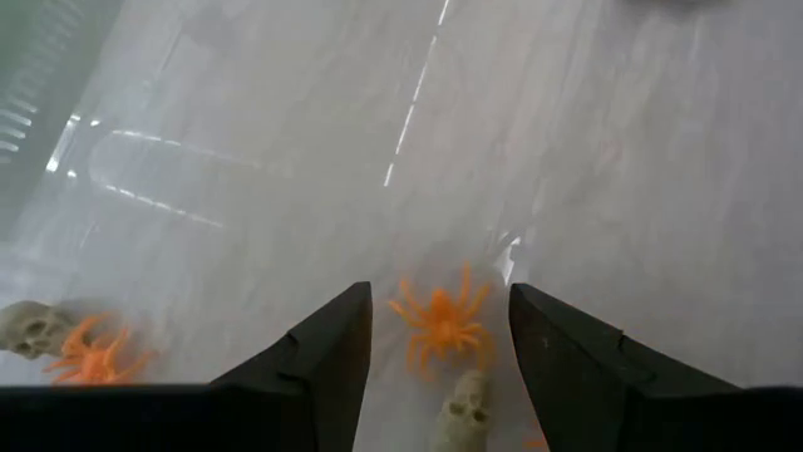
The planar move that aligns the end effector with the orange spider near (439, 320) is 0 millimetres left and 9 millimetres down.
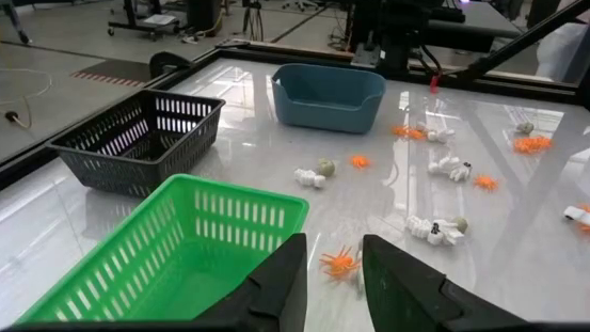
The planar move that aligns the end effector with the orange spider near (338, 259) is 17 millimetres right and 94 millimetres down.
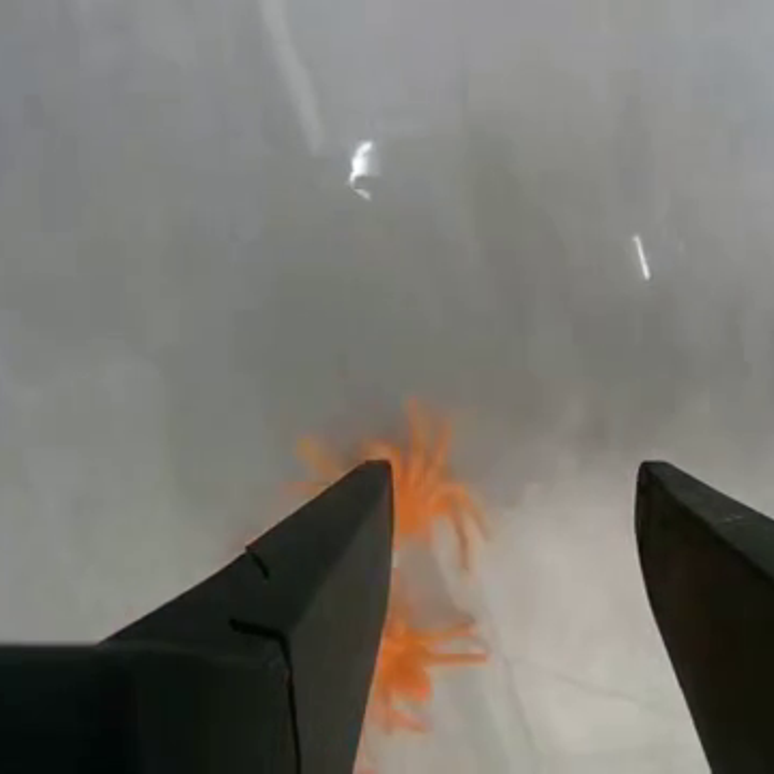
The planar move that aligns the end effector with the small spiky orange plastic trinket near (409, 517) is 20 millimetres left and 10 millimetres down.
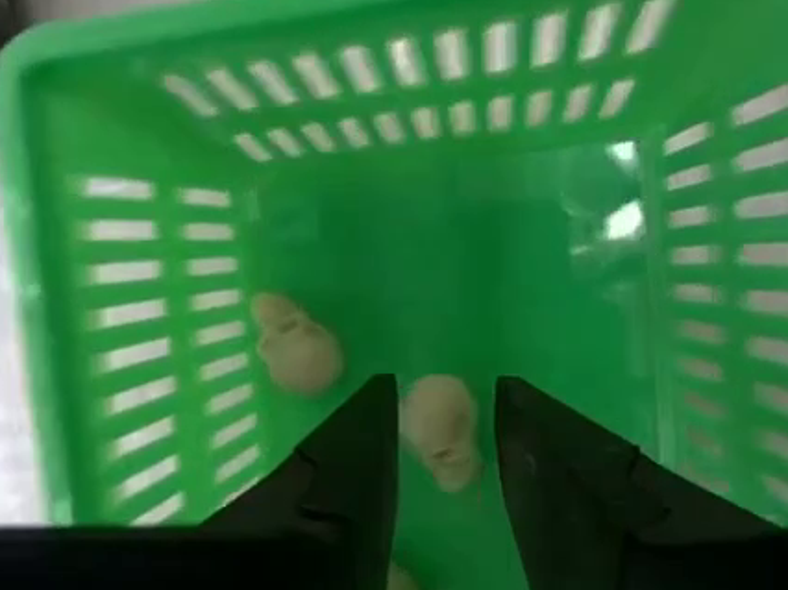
The planar move that aligns the end effector with the skull is 0 millimetres left and 13 millimetres down.
